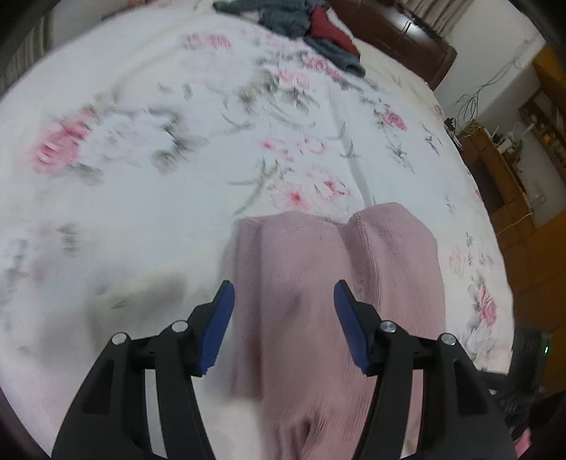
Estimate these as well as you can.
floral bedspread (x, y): <176, 159>
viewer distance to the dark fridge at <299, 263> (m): Not in the image.
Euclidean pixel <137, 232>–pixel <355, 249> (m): 0.192
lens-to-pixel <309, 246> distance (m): 0.178
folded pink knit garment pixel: <312, 274>
